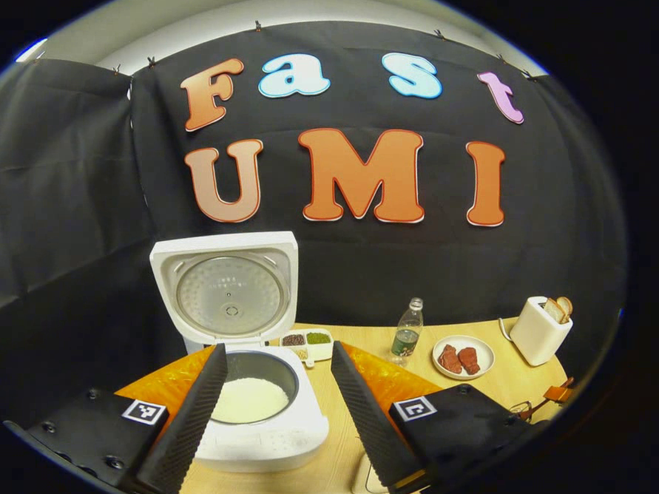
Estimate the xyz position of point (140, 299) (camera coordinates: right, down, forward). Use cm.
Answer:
(-75.0, 24.5, 71.1)

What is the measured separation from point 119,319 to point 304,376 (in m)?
0.760

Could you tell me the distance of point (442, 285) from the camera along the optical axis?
68.7 centimetres

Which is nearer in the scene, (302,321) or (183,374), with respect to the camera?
(183,374)

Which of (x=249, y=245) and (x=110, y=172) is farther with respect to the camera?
(x=110, y=172)

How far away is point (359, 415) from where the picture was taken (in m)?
0.084

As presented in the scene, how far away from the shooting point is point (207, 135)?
0.701 m

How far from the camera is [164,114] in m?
0.708

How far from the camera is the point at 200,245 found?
0.311 metres

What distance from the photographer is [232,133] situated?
681 millimetres

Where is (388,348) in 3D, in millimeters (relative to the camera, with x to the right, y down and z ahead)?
(191, 333, 629)

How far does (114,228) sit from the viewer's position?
1.945 feet

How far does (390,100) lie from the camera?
0.562 m

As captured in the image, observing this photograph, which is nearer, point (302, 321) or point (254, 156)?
point (254, 156)

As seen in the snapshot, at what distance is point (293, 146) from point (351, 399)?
0.718m

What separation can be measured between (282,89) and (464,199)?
67.7cm

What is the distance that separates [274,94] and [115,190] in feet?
2.370
